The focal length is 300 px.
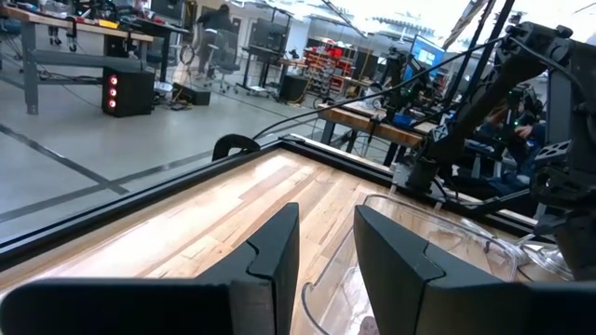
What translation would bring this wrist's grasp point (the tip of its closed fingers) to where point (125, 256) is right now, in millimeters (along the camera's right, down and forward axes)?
(-213, 80, 237)

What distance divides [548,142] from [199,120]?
13.912 ft

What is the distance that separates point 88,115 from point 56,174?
4.956 feet

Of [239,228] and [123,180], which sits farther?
[123,180]

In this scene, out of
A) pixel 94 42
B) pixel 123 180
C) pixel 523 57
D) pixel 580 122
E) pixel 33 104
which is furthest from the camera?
pixel 94 42

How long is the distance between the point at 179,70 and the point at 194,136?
59.11 inches

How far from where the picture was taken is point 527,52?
0.44 metres

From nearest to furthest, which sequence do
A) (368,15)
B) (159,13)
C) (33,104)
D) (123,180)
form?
(123,180)
(33,104)
(159,13)
(368,15)

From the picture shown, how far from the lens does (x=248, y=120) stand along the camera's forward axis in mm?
4506

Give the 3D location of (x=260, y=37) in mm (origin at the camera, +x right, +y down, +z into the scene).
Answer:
(-664, -2199, 4969)

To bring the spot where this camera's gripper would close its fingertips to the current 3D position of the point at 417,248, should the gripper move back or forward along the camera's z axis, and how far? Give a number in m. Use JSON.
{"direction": "back", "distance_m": 0.039}

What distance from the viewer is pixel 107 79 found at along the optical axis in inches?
135.19

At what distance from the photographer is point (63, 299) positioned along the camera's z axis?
0.04 m

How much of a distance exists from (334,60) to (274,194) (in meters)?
4.59

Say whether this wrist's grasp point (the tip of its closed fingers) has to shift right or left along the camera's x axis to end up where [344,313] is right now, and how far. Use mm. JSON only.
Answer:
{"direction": "right", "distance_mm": 40}

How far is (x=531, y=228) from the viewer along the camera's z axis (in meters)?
0.76

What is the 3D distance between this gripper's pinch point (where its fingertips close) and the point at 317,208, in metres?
0.46

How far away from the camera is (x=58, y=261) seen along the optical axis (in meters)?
0.32

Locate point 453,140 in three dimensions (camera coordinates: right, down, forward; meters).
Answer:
(0.329, -0.064, 0.643)

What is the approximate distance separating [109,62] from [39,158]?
1587 mm

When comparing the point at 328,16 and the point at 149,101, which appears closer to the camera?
the point at 149,101

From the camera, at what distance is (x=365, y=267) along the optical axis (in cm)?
9.2

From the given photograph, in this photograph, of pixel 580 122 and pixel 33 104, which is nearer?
pixel 580 122

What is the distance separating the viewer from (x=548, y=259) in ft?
1.78

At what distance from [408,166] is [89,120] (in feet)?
12.02

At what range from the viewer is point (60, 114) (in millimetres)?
3285

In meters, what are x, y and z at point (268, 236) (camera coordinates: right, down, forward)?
(-0.008, 0.017, 0.078)
